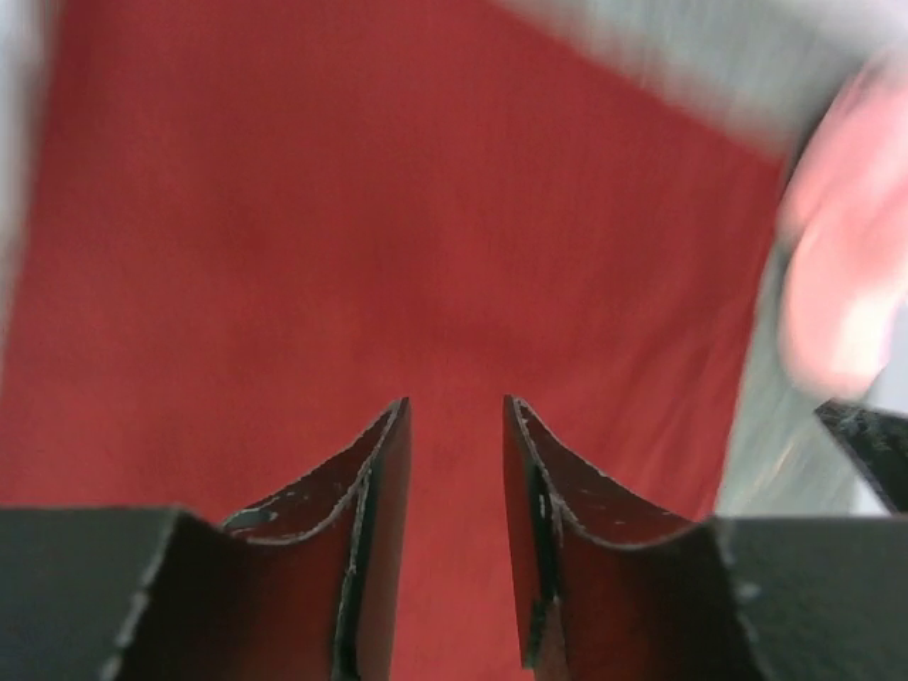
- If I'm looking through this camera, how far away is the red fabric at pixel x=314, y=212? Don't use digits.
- Twenty-six centimetres
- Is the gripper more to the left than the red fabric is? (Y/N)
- N
